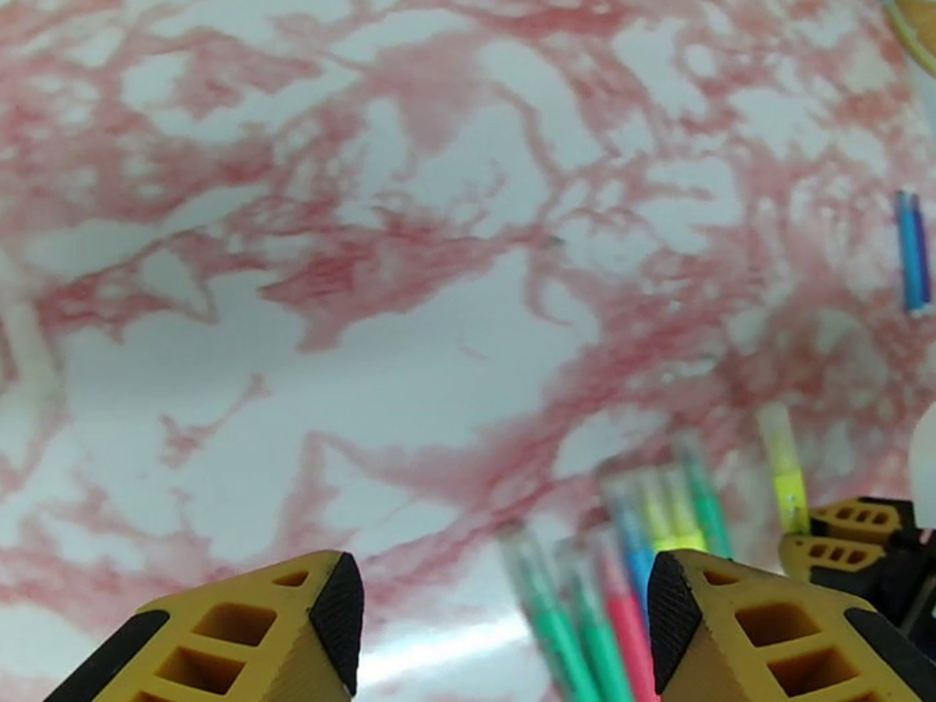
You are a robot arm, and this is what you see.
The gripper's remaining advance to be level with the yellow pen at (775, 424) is 17.9cm.
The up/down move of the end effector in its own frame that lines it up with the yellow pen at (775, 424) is 12.2cm down.
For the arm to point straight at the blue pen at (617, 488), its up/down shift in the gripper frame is 10.7cm down.
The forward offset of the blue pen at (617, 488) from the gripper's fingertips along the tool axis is 12.3cm.
